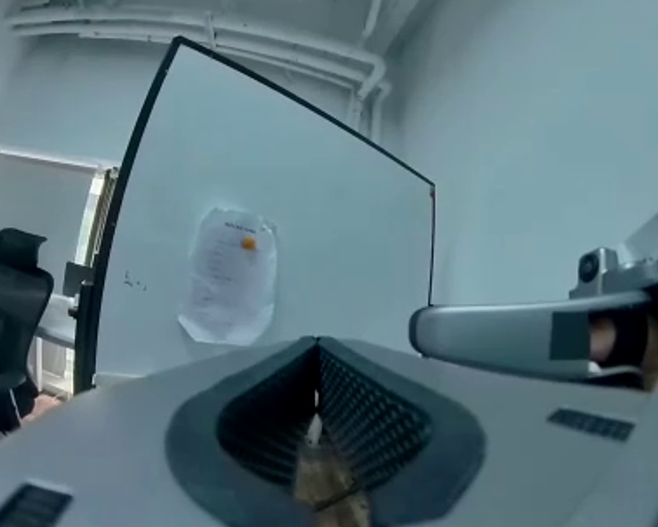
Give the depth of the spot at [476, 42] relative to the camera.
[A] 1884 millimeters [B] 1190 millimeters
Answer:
[B]
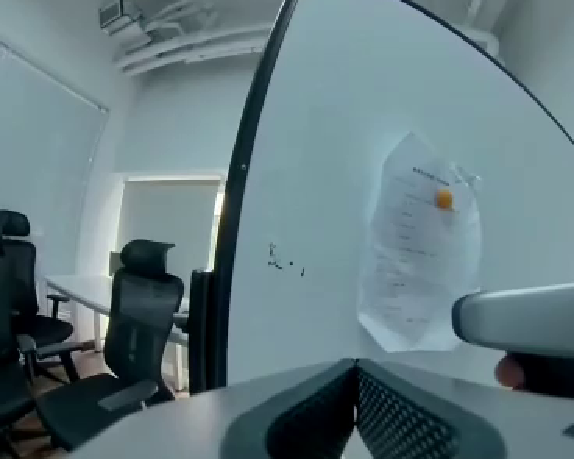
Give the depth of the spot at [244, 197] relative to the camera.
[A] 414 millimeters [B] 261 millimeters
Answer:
[B]
